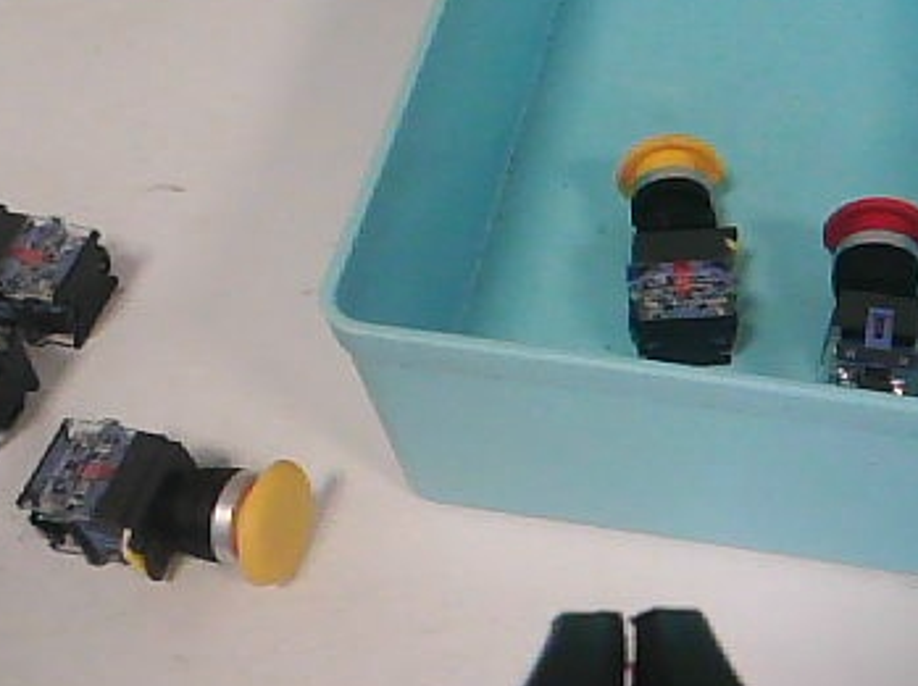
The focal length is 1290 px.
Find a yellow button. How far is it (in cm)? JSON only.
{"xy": [277, 508], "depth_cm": 39.0}
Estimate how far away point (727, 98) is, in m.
0.522
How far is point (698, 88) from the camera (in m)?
0.526
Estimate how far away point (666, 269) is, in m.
0.436
